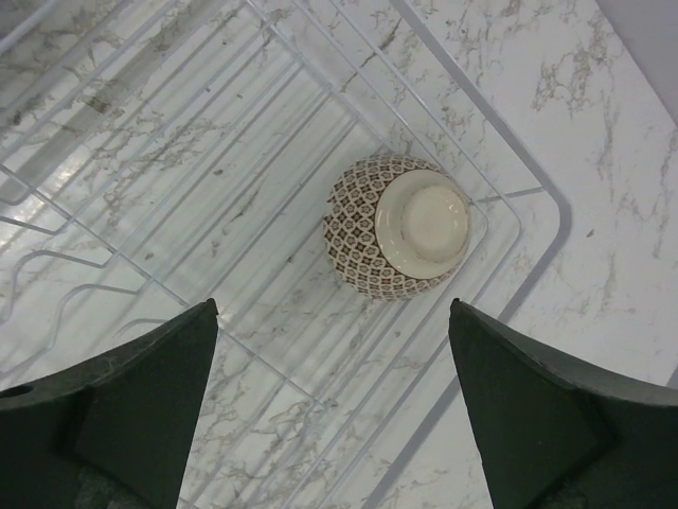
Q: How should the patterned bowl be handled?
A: Gently, so it doesn't chip
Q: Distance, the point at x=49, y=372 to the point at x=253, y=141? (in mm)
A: The distance is about 215 millimeters.
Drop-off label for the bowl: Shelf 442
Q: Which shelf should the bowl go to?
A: Shelf 442
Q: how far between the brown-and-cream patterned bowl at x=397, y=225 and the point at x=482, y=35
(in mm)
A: The distance is about 233 millimeters.
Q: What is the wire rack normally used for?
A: Drying dishes
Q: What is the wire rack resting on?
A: A marble-patterned surface
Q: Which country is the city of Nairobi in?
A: Nairobi is in Kenya.
